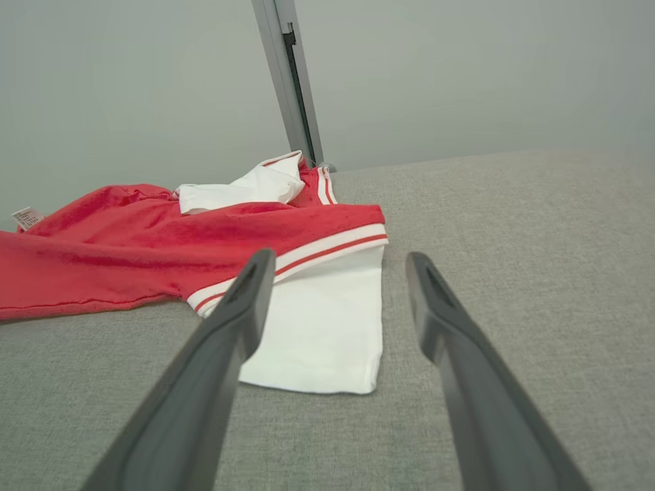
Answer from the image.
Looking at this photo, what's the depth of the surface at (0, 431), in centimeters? 21.0 cm
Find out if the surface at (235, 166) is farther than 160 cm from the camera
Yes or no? no
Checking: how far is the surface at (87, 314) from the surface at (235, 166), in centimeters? 51.1 cm
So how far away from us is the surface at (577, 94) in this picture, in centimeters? 56.4 cm
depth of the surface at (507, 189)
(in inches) 12.5 in
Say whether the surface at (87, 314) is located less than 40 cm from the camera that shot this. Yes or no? yes
